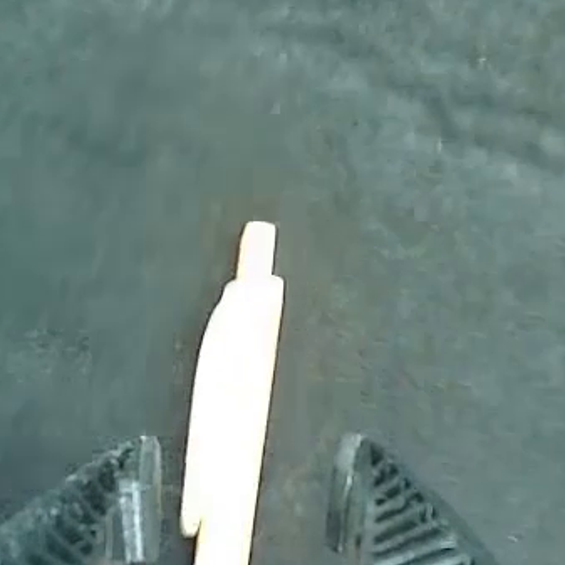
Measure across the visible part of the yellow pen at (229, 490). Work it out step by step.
Actual size ≈ 1.6 cm
Edge pixels: (183, 484), (258, 494)
Apparent size = √((258 - 183)² + (494 - 484)²) = 76 px
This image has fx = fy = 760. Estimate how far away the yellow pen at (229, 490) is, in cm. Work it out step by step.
Depth = focal length × actual size / apparent size = 760 × 1.6 / 76 = 16.0 cm
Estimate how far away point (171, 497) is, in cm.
17.3
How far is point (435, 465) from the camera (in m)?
0.178
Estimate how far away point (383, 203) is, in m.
0.162
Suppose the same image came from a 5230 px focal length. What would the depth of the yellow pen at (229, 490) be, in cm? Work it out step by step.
Depth = focal length × actual size / apparent size = 5230 × 1.6 / 76 = 110.1 cm
